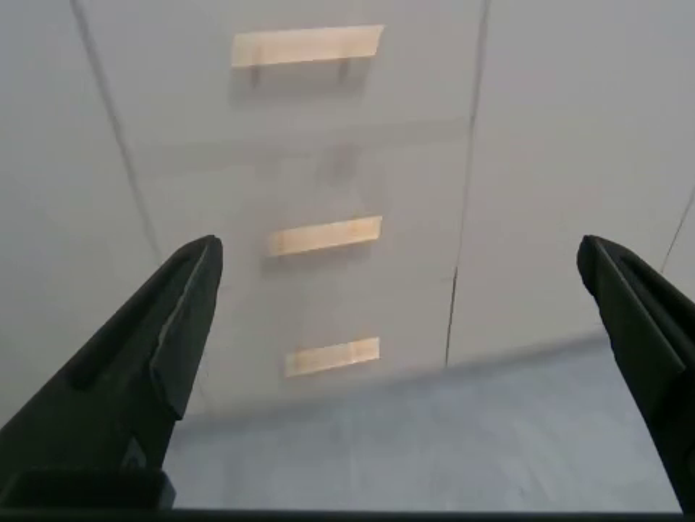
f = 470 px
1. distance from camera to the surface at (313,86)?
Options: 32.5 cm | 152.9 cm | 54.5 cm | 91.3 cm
54.5 cm
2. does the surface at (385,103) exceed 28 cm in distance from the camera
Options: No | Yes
Yes
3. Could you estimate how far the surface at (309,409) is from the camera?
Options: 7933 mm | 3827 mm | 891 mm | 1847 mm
891 mm
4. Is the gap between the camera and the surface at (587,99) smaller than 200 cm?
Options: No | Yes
Yes
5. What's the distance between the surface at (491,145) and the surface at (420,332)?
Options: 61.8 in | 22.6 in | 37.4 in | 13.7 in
13.7 in
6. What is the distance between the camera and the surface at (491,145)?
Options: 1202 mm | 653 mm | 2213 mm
653 mm
